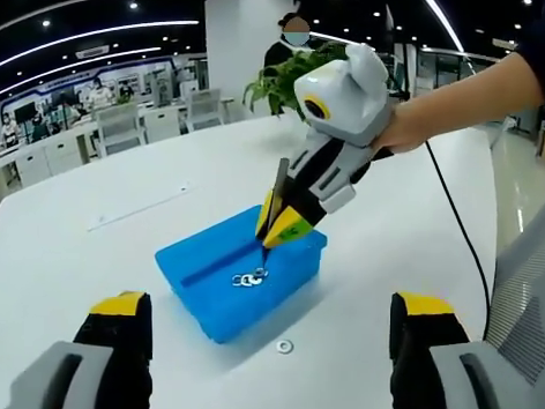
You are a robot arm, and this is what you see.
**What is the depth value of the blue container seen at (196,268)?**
29.5 cm

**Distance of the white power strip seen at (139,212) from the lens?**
44.2 cm

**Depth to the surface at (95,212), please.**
44.1 cm

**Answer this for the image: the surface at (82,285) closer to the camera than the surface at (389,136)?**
no

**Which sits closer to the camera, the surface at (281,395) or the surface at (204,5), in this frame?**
the surface at (281,395)

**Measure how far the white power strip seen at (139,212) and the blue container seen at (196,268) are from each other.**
23.7 cm

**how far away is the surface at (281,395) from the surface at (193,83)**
384.0 cm

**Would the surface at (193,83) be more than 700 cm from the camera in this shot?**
no

